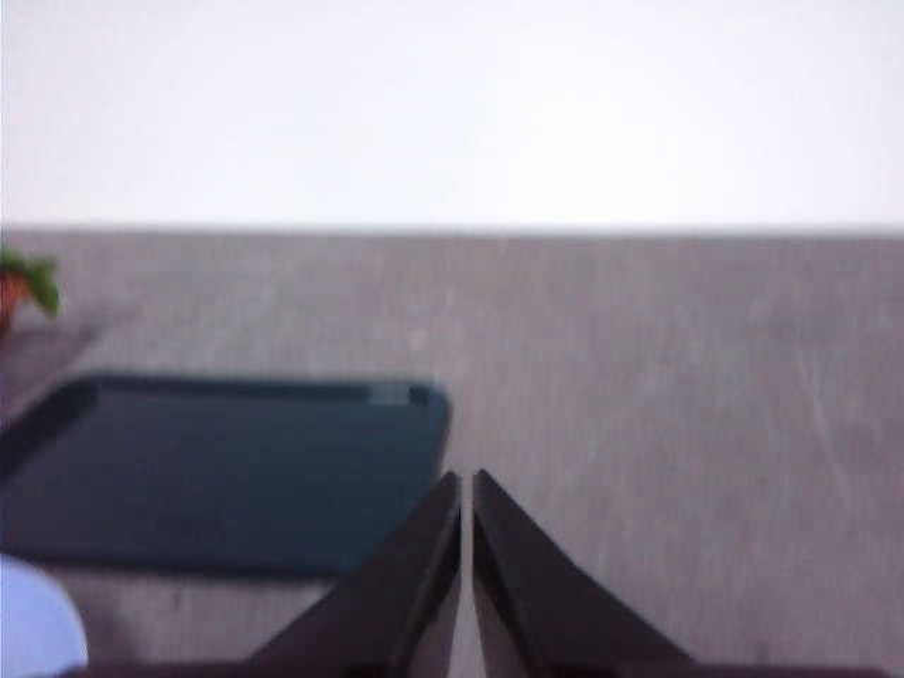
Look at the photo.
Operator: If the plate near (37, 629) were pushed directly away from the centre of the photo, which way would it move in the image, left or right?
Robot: left
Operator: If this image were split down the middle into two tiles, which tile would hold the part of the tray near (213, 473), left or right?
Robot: left
